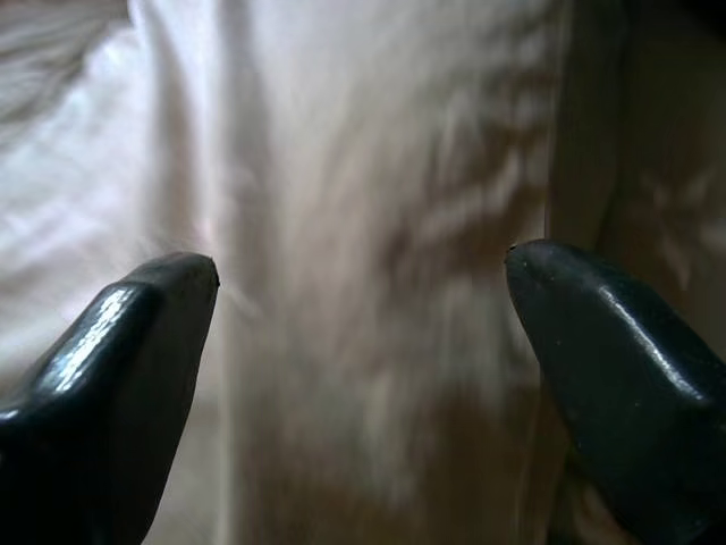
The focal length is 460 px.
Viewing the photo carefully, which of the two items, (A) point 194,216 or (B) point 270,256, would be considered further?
(A) point 194,216

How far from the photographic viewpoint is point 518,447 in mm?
132

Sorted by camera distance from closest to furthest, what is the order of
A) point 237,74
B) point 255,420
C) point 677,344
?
point 677,344 < point 255,420 < point 237,74

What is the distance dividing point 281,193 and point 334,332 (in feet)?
0.212

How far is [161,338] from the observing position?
7.2cm

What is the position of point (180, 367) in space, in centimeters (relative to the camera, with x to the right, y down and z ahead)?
(-3.1, 1.7, 8.0)

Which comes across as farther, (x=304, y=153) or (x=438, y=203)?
(x=304, y=153)

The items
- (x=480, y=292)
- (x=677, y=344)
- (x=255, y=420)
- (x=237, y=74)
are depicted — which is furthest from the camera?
(x=237, y=74)

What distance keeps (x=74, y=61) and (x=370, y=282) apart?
0.382m

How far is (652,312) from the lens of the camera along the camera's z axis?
2.60 inches

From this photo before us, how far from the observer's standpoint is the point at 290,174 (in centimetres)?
17.8

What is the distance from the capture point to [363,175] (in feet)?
0.548

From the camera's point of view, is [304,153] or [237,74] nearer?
[304,153]

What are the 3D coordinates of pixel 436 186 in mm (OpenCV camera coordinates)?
(26, -28, 160)

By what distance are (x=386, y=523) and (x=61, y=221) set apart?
219 mm

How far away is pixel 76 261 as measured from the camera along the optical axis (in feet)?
0.681

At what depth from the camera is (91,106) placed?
311 millimetres

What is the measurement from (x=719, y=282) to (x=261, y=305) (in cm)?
23.9

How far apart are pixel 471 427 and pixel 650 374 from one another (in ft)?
0.234

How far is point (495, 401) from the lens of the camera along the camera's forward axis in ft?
0.429

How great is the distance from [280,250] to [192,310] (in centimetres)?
6.8

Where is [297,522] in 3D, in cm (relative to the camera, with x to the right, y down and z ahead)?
(-1.5, 6.2, 11.1)

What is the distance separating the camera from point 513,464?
5.15 inches
